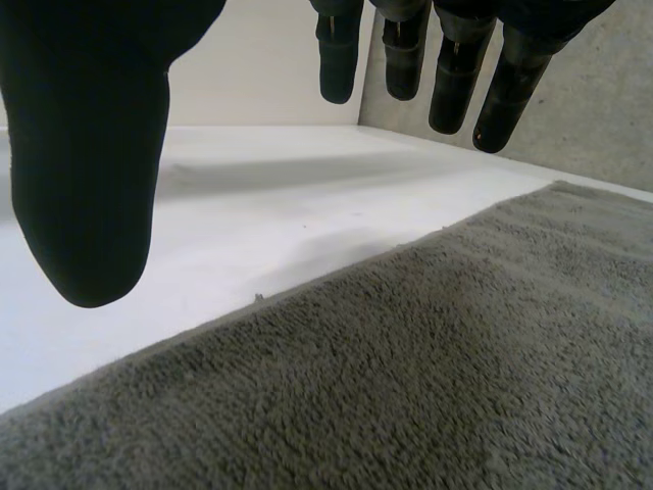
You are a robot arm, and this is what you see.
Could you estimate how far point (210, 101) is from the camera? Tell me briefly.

60.5 centimeters, roughly.

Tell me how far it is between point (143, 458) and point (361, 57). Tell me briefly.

Around 85.4 centimeters, point to point.

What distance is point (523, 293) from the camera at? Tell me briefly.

Estimated at 18.2 centimeters.

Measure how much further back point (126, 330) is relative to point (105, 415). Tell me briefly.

3.8 centimeters, approximately.

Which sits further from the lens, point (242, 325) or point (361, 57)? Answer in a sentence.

Point (361, 57), it's more distant.

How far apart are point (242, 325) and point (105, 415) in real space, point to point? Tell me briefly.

Straight line: 4.9 centimeters.

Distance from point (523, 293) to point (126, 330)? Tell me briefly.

About 16.5 centimeters, straight-line.

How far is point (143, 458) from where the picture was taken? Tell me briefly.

Close to 8.8 centimeters.

